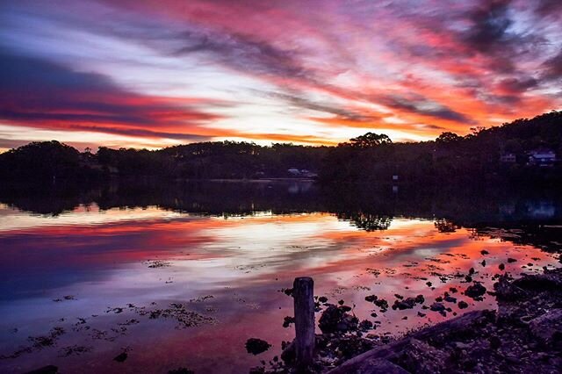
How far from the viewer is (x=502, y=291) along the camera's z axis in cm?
1995

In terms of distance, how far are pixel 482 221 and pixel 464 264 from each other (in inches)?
1145

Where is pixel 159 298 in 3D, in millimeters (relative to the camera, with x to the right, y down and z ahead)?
(-5819, 5357, 20078)

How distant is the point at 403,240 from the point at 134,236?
25743mm

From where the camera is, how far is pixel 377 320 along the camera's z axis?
16.9 meters

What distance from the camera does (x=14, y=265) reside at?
27734 millimetres

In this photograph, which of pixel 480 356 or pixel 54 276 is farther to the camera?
pixel 54 276

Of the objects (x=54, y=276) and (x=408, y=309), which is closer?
(x=408, y=309)

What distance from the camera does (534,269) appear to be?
27.0 m

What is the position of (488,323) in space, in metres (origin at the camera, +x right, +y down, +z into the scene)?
(7.35, 4.83, 14.85)

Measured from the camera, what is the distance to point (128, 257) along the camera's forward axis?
30.5 metres

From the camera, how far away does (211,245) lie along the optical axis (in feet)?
118

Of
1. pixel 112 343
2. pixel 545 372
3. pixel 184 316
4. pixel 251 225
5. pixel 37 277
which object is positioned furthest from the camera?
pixel 251 225

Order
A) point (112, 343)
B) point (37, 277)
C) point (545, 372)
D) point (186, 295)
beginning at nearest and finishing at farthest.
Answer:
point (545, 372) < point (112, 343) < point (186, 295) < point (37, 277)

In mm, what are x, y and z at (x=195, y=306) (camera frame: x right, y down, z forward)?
(-3848, 5387, 18859)

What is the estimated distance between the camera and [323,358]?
1304cm

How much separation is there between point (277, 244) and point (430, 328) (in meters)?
24.1

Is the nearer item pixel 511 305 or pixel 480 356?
pixel 480 356

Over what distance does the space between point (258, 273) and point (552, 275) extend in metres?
15.7

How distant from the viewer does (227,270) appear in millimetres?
26188

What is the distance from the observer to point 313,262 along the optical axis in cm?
2872

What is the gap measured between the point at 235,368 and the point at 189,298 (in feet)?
25.8

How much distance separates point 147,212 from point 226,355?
54071mm
